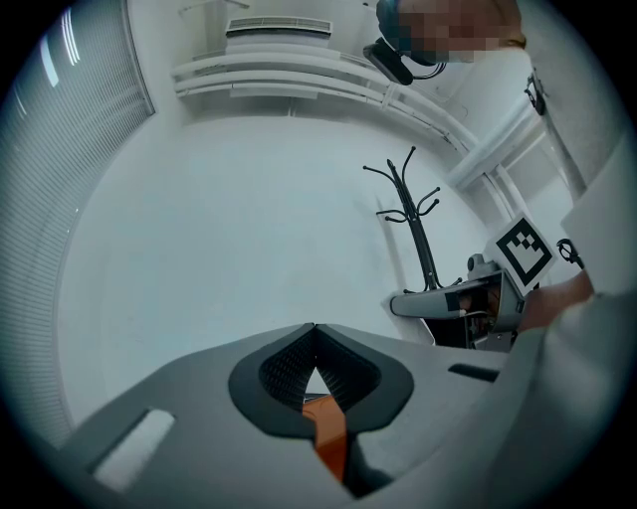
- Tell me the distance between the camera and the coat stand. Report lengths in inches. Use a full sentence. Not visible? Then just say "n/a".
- The coat stand has a depth from the camera of 23 inches.
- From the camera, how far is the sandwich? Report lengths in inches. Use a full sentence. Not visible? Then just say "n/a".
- n/a
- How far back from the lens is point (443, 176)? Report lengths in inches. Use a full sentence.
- The distance from the camera to point (443, 176) comes out to 51 inches.
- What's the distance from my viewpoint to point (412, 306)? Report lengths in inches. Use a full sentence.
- The distance between the lens and point (412, 306) is 21 inches.
